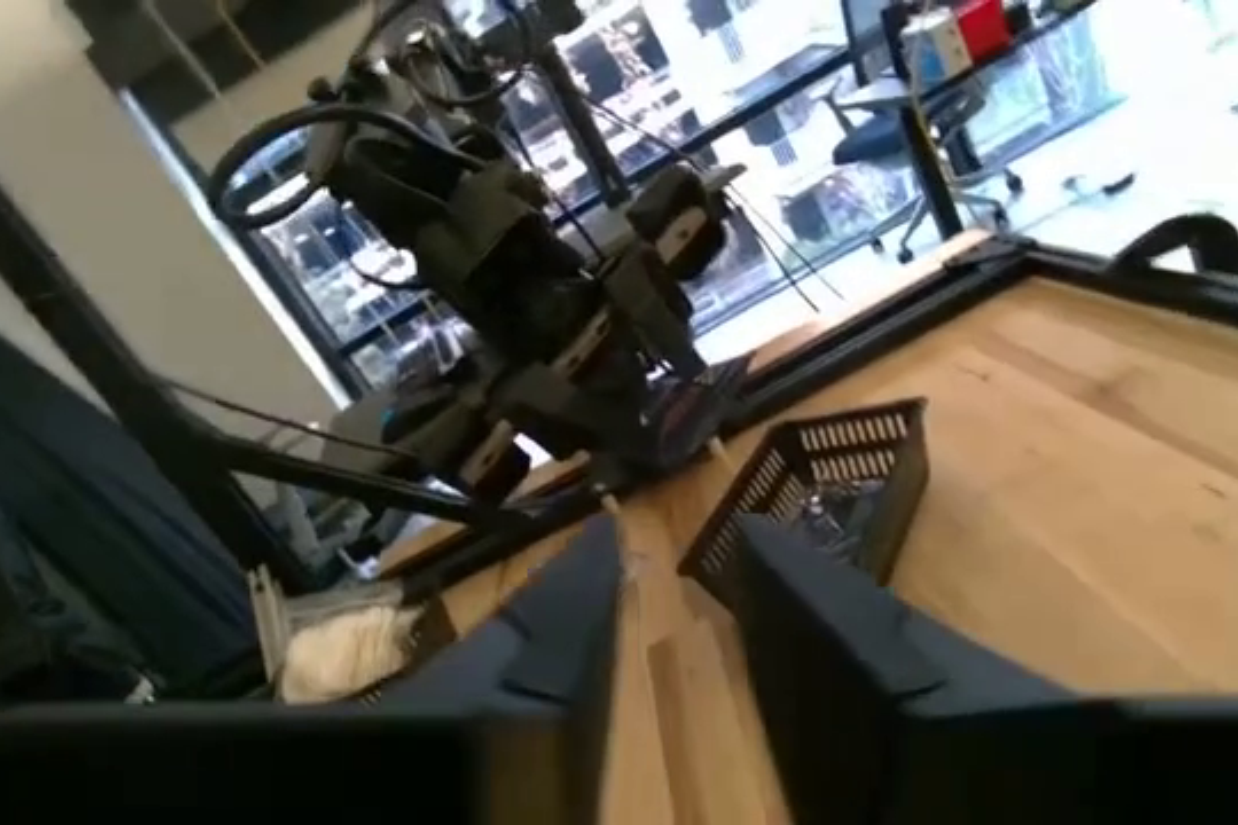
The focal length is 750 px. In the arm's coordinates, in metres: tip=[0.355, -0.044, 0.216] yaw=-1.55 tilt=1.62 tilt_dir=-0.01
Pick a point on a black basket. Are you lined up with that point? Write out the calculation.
Black basket: pixel (863, 445)
Spot straight below the gripper: below the picture
Offset right in the picture: about 0.078 m
Offset up in the picture: about 0.361 m
Picture right, in the arm's axes = (cos(yaw), sin(yaw)) = (cos(-1.55), sin(-1.55)) = (0.021, -1.000)
Picture up, in the arm's axes = (-sin(yaw), cos(yaw)) = (1.000, 0.021)
Move = offset right * picture right + offset up * picture up = 0.078 * (0.021, -1.000) + 0.361 * (1.000, 0.021) = (0.363, -0.070) m
Goal = tip + move = (0.355, -0.044) + (0.363, -0.070) = (0.718, -0.114) m
Length of the move = sqrt(0.363^2 + (-0.070)^2) = 0.370 m
Lined up (within 0.02 m)? 0.370 >= 0.02, so no
